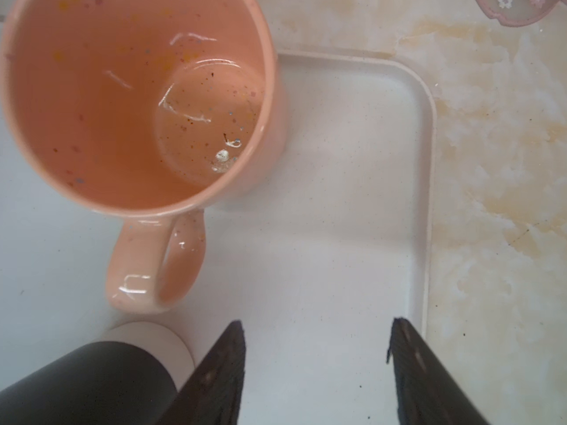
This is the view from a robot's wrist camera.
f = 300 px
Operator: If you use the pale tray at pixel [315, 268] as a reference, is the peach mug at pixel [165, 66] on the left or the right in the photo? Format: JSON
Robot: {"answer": "left"}
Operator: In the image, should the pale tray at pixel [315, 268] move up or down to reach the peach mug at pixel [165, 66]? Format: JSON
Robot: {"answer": "up"}
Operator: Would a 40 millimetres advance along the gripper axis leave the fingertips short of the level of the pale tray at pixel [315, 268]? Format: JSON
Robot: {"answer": true}
